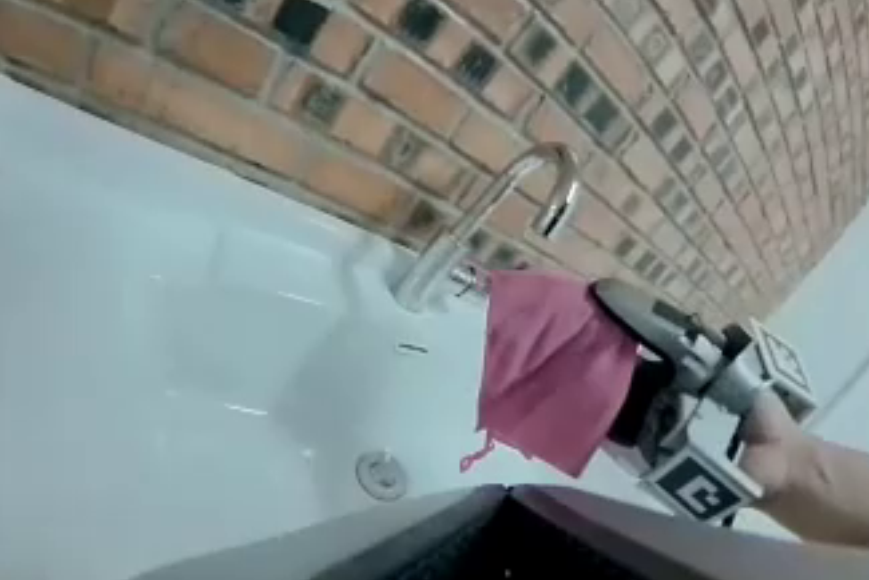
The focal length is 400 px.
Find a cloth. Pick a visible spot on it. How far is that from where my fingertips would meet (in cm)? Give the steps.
Where the fingertips would meet: at (516, 462), depth ≈ 11.0 cm
Cloth: at (552, 370), depth ≈ 28.0 cm
Ahead = object depth − fingertip depth = 28.0 − 11.0 = 17.0 cm
Right of the fingertips ≈ 3.7 cm
Down from the fingertips ≈ 1.3 cm
Total distance = √(ahead² + right² + down²) = √(17.0² + 3.7² + 1.3²) = 17.4 cm
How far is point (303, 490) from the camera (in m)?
0.27
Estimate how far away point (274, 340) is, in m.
0.33
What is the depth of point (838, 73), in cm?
67.5
